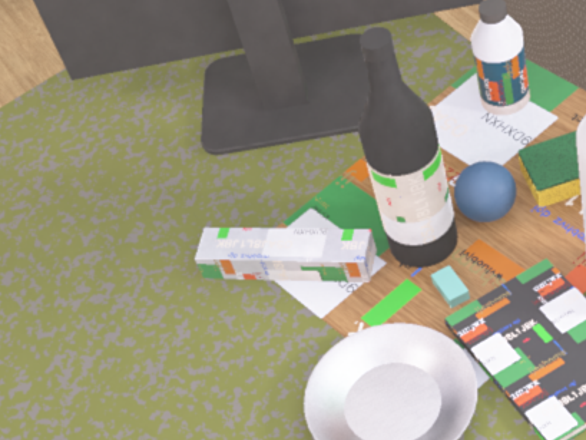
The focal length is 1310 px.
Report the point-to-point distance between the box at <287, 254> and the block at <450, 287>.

0.2 m.

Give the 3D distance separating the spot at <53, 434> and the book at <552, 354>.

0.5 m.

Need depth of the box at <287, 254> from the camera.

1.4 m.

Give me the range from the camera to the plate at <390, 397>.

1.3 m.

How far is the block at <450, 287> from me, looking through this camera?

1.4 m.

